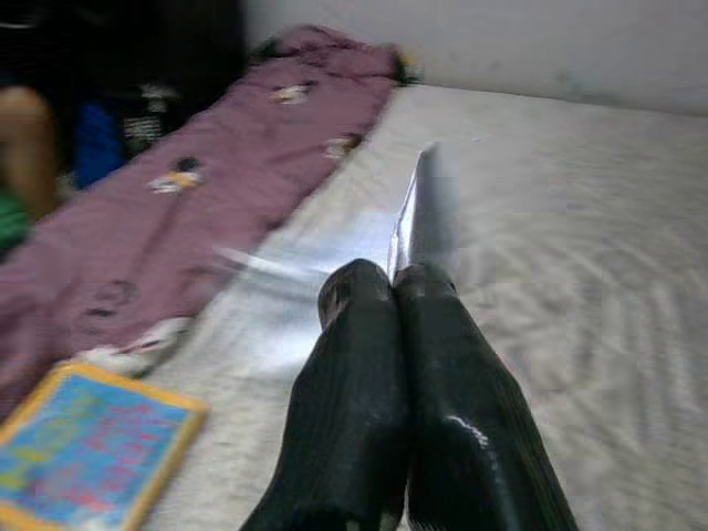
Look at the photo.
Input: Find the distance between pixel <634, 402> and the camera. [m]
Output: 0.490 meters
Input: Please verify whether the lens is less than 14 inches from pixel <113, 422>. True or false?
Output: False
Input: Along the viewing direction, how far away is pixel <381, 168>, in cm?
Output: 90.8 centimeters
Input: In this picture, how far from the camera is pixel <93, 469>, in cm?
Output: 43.8 centimeters
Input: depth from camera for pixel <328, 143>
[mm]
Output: 934 millimeters
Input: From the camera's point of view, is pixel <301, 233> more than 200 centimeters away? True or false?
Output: False
